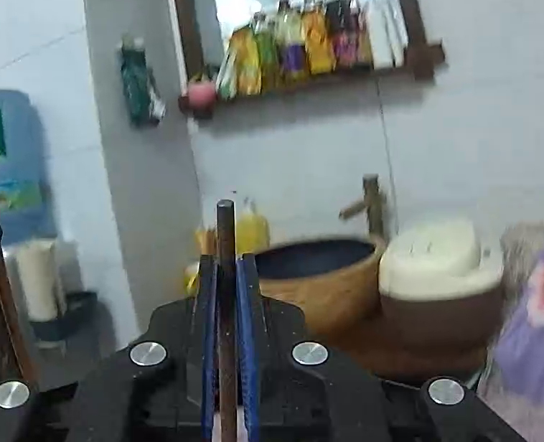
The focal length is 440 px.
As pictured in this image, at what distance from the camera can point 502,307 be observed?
0.730 metres

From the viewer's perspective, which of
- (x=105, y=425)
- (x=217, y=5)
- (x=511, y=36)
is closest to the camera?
(x=105, y=425)

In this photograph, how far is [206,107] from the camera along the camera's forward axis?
1217 mm

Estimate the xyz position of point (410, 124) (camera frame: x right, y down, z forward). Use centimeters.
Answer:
(37.1, -24.6, 111.7)

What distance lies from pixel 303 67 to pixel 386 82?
227 millimetres

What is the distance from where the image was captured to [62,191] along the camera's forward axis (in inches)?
41.44

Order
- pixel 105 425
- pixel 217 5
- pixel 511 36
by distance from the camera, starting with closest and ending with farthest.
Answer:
pixel 105 425 → pixel 511 36 → pixel 217 5

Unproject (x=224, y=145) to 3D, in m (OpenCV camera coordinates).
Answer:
(-0.140, -0.227, 1.309)

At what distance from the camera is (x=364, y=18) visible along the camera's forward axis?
1011 mm

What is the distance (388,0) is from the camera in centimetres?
105.1

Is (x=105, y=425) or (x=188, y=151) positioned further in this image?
(x=188, y=151)

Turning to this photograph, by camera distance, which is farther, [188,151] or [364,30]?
[188,151]

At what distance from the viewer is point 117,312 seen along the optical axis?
107.0 centimetres

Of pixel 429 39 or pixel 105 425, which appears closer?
pixel 105 425

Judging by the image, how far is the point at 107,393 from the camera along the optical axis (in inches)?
2.79

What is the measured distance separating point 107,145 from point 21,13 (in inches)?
19.48

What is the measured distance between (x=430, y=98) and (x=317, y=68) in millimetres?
311

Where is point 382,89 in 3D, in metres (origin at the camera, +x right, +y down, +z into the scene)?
(0.300, -0.342, 1.120)

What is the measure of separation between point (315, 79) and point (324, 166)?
0.251 m

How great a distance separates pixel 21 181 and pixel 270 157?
0.686 m

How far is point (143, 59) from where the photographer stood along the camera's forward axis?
110.0 centimetres

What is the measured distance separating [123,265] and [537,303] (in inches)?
35.42

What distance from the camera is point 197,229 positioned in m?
1.347
